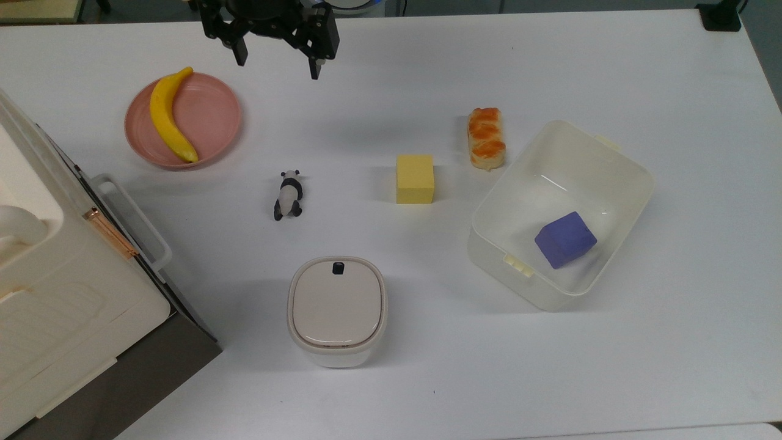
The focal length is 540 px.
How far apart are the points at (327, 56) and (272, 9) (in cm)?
9.0
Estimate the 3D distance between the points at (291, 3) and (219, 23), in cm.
11.9
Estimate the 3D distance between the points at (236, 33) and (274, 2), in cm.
9.0
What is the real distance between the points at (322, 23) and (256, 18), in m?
0.069
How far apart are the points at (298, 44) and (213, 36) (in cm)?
10.5
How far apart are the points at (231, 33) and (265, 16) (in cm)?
8.1
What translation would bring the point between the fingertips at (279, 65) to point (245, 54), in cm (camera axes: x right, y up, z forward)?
-4.1, 1.3, -0.1
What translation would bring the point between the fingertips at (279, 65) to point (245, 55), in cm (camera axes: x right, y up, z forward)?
-4.2, 1.3, 0.0
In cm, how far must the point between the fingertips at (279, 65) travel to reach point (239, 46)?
5.2
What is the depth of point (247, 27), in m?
0.591
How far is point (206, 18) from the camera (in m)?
0.602
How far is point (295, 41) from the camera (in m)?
0.600
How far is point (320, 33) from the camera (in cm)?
58.7
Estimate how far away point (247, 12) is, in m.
0.544
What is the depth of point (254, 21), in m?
0.586
